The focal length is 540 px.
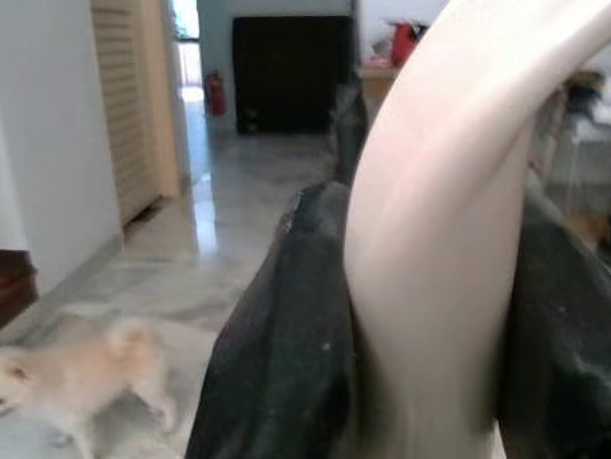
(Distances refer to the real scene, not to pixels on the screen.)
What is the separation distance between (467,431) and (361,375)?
0.061 feet

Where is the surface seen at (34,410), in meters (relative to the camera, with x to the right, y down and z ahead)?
(-0.482, 0.320, 0.998)

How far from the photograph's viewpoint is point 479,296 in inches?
2.38

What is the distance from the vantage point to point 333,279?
0.064m

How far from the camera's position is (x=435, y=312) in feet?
0.199

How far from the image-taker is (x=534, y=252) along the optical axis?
0.224ft

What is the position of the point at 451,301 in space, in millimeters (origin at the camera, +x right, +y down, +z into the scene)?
(16, 8, 60)

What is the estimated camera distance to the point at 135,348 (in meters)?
1.077

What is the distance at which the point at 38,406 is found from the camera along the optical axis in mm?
998

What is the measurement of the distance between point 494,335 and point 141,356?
3.604 feet

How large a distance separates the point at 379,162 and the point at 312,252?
0.015 metres

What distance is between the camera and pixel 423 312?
2.39 inches

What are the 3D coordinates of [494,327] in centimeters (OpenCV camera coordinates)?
(2.2, 1.2, 6.4)

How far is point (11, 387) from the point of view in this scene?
38.12 inches

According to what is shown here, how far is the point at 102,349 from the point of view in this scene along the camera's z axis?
3.457 ft

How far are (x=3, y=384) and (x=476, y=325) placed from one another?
3.545 feet
